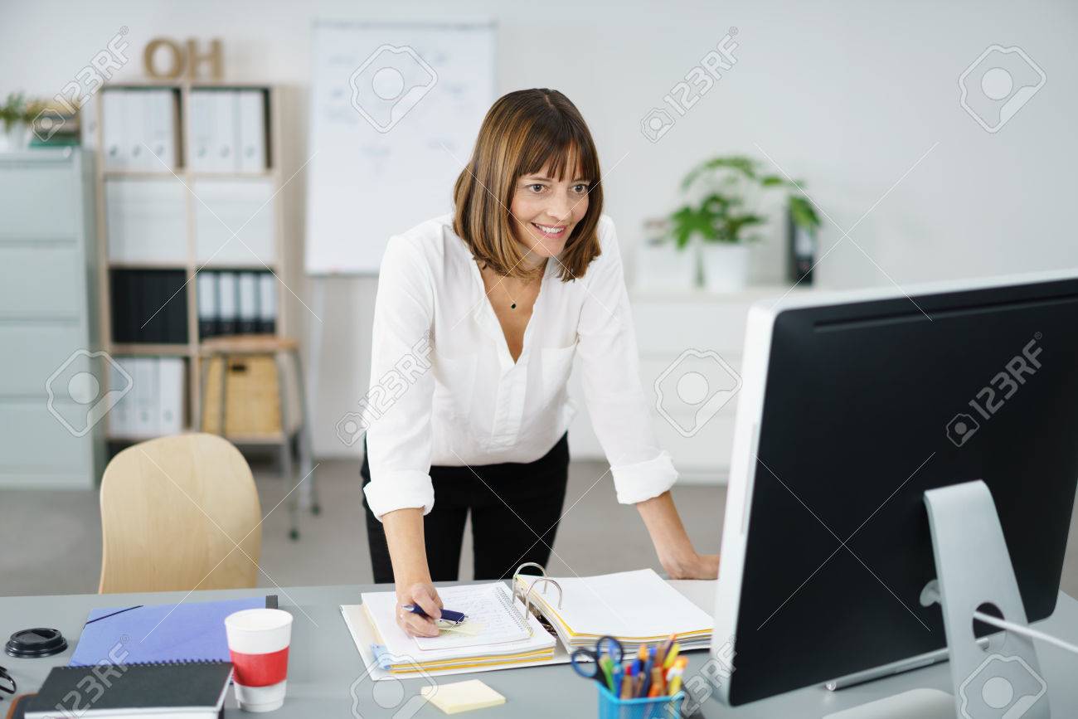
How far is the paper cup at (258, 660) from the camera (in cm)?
214.7
